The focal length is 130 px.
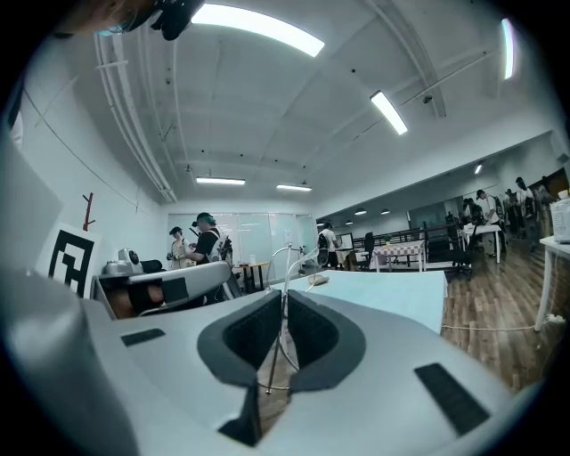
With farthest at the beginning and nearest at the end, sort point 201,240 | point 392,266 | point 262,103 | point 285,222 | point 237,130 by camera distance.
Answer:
point 285,222, point 392,266, point 237,130, point 262,103, point 201,240

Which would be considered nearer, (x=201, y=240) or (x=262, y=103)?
(x=201, y=240)

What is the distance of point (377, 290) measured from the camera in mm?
700

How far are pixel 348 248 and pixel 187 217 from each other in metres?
4.628

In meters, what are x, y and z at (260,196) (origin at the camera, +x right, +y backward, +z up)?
(-0.860, -4.680, 1.077)

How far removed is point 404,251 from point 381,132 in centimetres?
299.0

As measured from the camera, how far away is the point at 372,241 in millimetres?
3014

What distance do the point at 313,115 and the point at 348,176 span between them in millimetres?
2455

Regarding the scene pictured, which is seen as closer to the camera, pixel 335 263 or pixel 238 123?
pixel 238 123

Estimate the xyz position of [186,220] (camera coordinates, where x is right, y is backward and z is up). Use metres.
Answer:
(-2.871, -3.425, 0.179)

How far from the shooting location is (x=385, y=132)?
256.2cm

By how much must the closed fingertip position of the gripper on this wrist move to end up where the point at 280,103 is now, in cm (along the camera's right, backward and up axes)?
(-7.8, -189.3, 235.9)

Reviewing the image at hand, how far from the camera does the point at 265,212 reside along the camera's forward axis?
4673 millimetres

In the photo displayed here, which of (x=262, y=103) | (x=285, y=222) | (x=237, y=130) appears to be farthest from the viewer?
(x=285, y=222)

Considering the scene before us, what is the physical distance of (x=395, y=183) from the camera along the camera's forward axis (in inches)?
111.44

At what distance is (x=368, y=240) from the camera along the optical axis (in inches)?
124.87

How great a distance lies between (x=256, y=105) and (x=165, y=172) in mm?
3120

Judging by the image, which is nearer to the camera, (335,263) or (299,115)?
(299,115)

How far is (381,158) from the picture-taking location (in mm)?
3050

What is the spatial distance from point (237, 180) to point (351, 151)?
11.183ft

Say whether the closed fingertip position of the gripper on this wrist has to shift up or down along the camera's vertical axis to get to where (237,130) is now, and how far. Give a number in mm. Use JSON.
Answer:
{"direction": "up", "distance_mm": 2166}

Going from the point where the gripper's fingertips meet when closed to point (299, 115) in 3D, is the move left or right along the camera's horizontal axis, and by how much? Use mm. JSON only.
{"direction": "right", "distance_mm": 320}

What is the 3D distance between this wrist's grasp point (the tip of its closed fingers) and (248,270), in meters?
4.115

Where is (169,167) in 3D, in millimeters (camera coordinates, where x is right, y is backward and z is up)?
(-3273, -2951, 1673)

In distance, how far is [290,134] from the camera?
2.871 meters

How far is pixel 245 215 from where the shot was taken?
4.317 meters

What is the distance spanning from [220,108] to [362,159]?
3977mm
